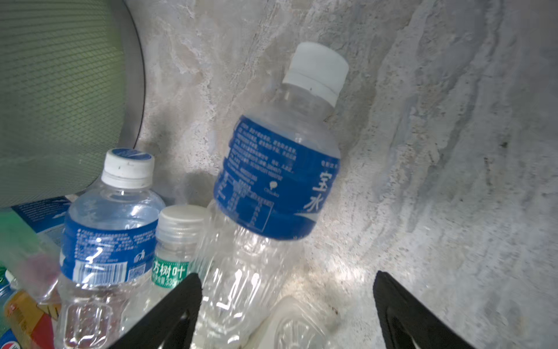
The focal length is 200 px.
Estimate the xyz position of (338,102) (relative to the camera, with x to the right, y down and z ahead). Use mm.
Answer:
(36, -45, 135)

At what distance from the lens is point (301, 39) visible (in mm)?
137

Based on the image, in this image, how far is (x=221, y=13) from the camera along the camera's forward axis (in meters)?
0.152

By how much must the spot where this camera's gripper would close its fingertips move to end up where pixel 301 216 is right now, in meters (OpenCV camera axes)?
(0.009, -0.029, 0.006)

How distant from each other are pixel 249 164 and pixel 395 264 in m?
0.120

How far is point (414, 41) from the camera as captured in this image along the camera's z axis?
0.390 ft

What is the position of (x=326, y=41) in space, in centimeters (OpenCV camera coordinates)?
(2.7, -8.3, 13.3)

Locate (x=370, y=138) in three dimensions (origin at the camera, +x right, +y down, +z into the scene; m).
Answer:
(0.056, -0.021, 0.132)

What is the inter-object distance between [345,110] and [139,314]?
19.5 centimetres

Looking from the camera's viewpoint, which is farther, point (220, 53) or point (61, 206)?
point (61, 206)

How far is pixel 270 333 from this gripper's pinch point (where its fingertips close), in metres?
0.074

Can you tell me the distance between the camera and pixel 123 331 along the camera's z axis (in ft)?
0.445

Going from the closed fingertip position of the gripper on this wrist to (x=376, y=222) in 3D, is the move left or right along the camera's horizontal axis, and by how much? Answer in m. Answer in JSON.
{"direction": "right", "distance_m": 0.063}

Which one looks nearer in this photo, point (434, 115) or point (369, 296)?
point (434, 115)

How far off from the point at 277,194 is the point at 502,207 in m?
0.134

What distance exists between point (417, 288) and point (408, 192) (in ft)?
0.203

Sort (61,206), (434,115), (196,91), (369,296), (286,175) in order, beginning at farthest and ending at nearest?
1. (61,206)
2. (196,91)
3. (369,296)
4. (434,115)
5. (286,175)

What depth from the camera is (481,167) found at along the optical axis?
0.116m

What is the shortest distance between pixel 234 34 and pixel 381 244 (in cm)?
18.1

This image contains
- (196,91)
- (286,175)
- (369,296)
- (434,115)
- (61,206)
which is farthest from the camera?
(61,206)

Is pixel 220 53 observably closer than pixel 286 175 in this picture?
No

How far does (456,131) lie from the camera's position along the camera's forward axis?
0.118 meters

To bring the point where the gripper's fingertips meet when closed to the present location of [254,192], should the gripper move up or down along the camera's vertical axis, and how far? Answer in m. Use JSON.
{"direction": "up", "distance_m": 0.041}

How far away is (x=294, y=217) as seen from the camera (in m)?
0.098

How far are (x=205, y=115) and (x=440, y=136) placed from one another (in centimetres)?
17.0

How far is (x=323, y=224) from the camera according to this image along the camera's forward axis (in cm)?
14.8

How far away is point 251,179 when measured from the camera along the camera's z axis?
3.69 inches
